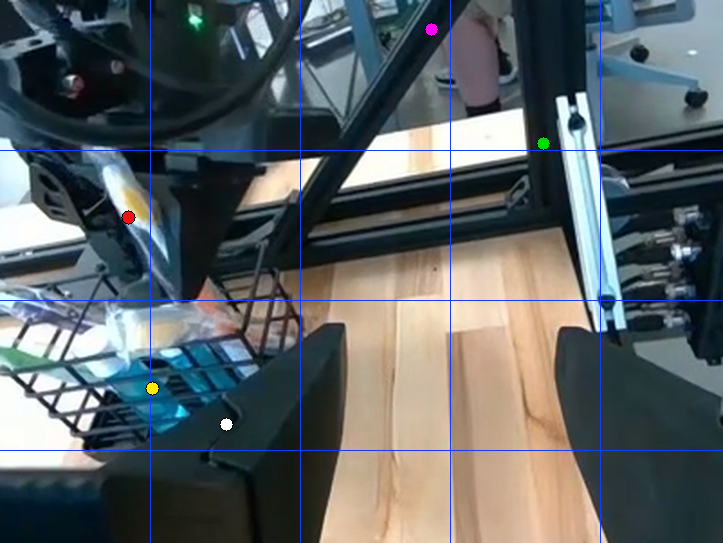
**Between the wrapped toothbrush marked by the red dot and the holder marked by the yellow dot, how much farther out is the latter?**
Approximately 2.7 inches

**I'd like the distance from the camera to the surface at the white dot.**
Approximately 2.8 inches

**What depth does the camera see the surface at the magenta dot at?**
Approximately 13.6 inches

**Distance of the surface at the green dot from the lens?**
Approximately 15.3 inches

